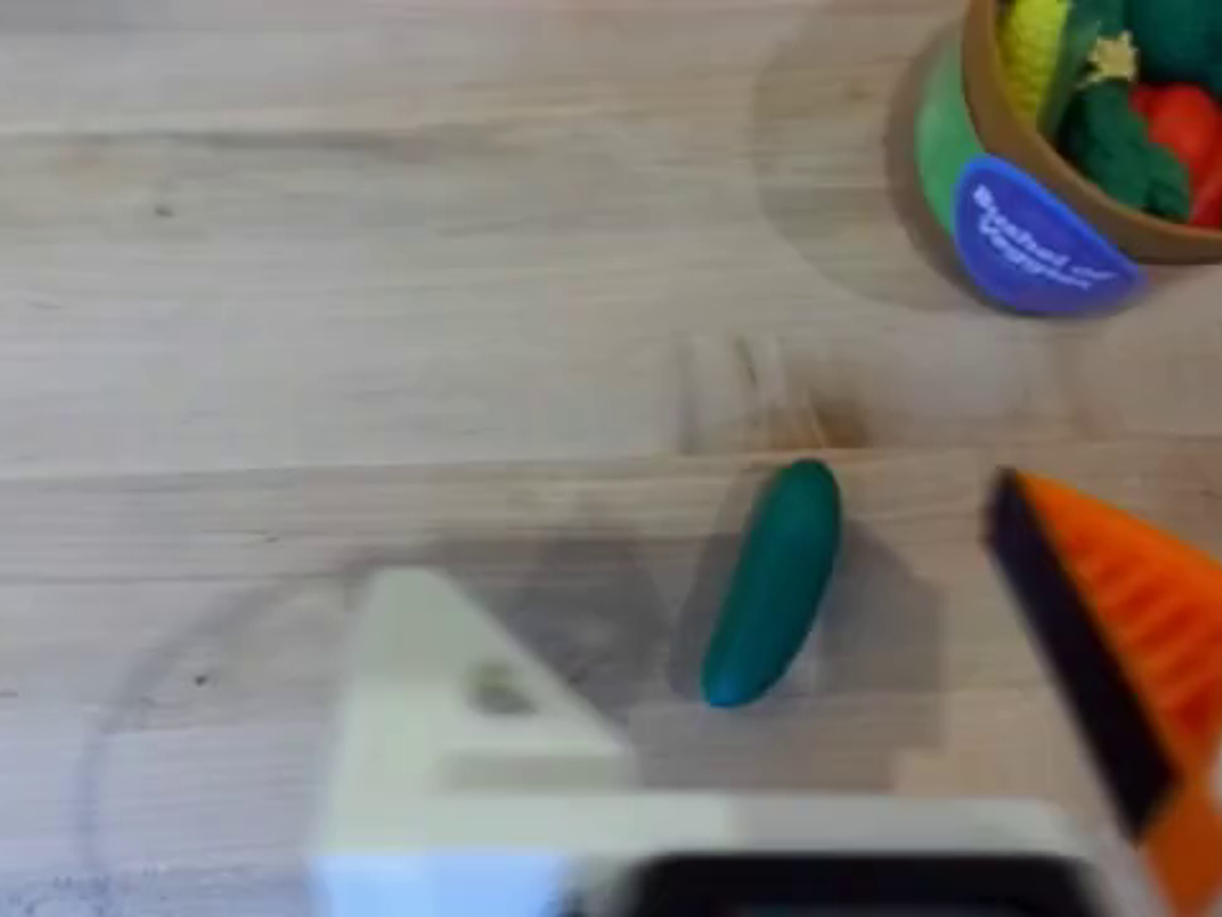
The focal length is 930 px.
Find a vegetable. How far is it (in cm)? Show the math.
Pixel: (772, 584)
Edges: (737, 706), (819, 464)
Size in the image = √((819 − 737)² + (706 − 464)²) = 256 px
Actual size ≈ 8.7 cm
Depth = focal length × actual size ÷ size in the image = 930 × 8.7 ÷ 256 = 31.6 cm
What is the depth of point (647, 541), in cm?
34.4
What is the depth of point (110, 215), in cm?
36.2
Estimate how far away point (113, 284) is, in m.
0.36
